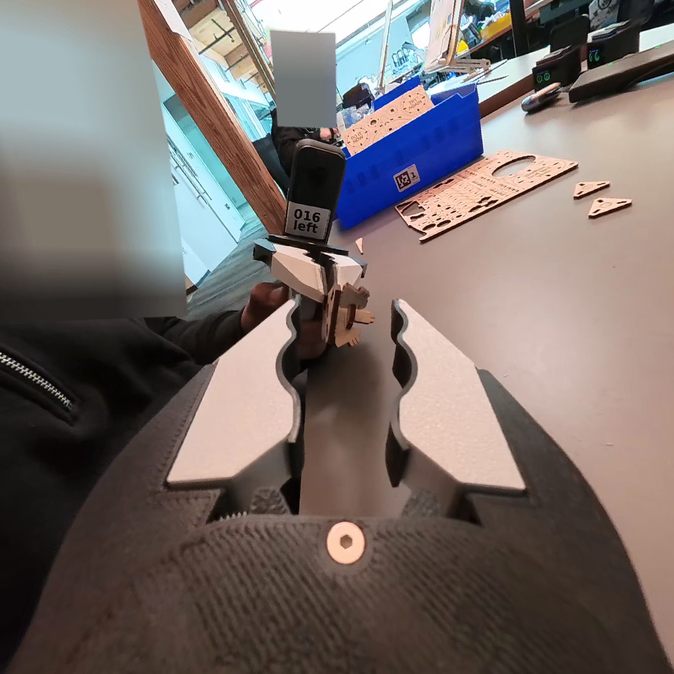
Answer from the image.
<question>Depth comparison between the surface at [1, 364] and the surface at [174, 372]: which is farther?</question>
<answer>The surface at [174, 372].</answer>
<question>Which is farther out, the surface at [313, 592] or the surface at [594, 43]?</question>
<answer>The surface at [594, 43].</answer>
<question>Of the surface at [273, 137] and the surface at [54, 336], which lies nearer to the camera?</question>
<answer>The surface at [54, 336].</answer>
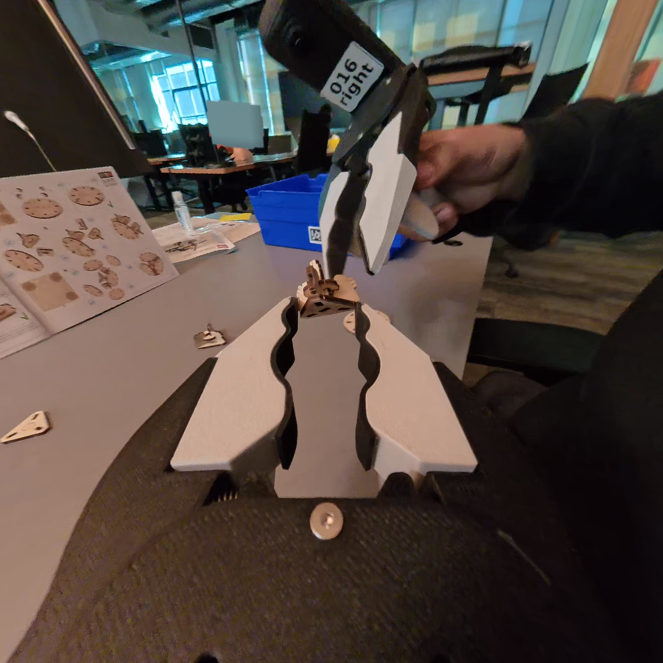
<question>Depth comparison between the surface at [361, 506] and the surface at [573, 156]: which is farther?</question>
<answer>The surface at [573, 156].</answer>
<question>Which is farther out, the surface at [106, 369] or the surface at [424, 90]?</question>
<answer>The surface at [106, 369].</answer>
<question>Of the surface at [489, 207] and the surface at [227, 336], which lies nearer to the camera?</question>
<answer>The surface at [489, 207].</answer>
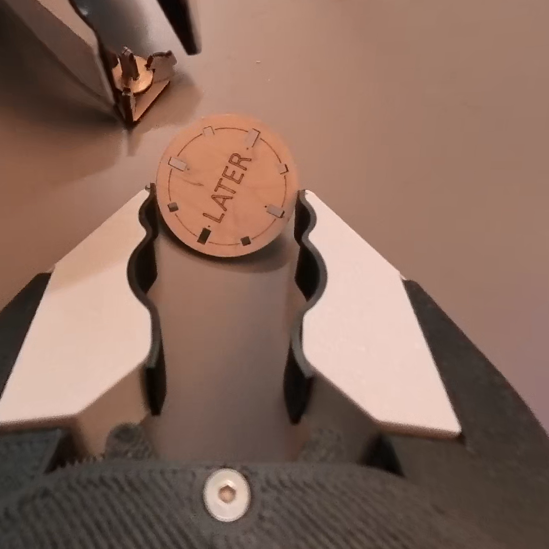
<question>Depth comparison between the surface at [101, 548] and the surface at [343, 387]: which is farther?</question>
<answer>The surface at [343, 387].</answer>
<question>Which is farther out, the surface at [25, 140] or the surface at [54, 464]?</question>
<answer>The surface at [25, 140].</answer>
